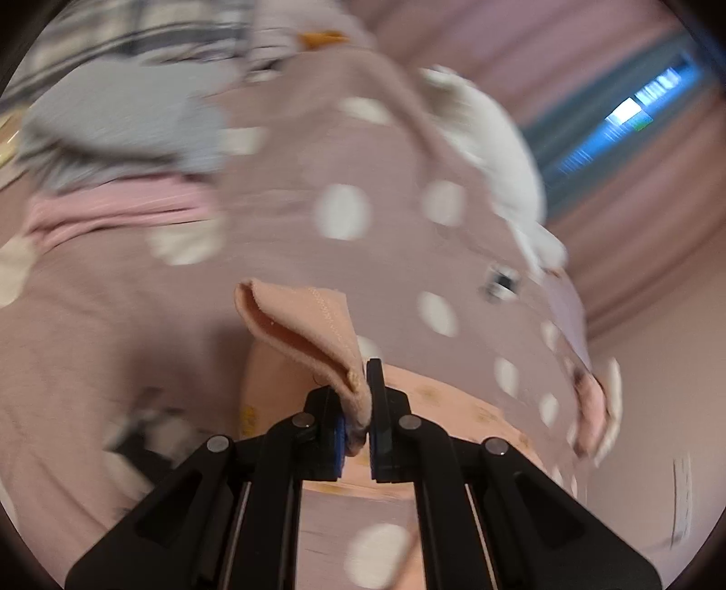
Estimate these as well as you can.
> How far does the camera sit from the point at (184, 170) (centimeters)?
about 18.8 centimeters
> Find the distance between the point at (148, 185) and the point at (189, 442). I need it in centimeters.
about 20.9 centimeters
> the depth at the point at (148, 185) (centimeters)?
about 16.9 centimeters
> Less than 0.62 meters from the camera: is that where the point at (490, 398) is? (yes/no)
yes
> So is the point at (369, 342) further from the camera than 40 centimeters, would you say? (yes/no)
no
